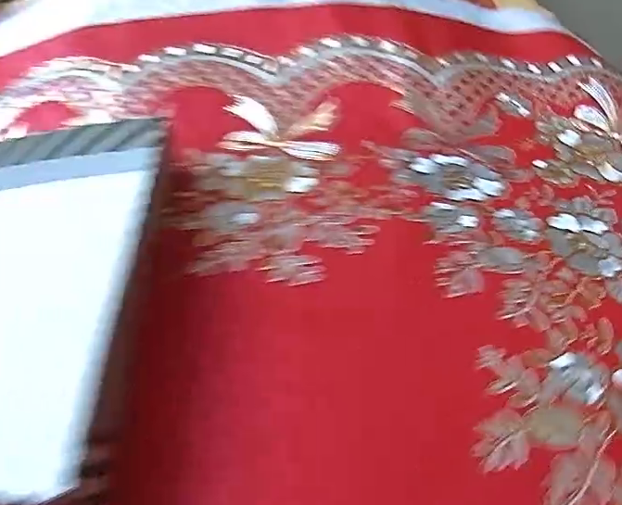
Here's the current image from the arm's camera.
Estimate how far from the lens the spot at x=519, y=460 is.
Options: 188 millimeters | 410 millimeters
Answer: 188 millimeters
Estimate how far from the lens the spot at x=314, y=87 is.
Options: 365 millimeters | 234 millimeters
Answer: 365 millimeters
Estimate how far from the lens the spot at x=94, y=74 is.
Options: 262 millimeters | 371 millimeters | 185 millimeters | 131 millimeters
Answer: 371 millimeters
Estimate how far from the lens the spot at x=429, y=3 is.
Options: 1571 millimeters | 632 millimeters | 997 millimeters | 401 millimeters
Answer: 401 millimeters
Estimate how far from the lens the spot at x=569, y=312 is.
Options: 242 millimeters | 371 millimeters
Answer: 242 millimeters
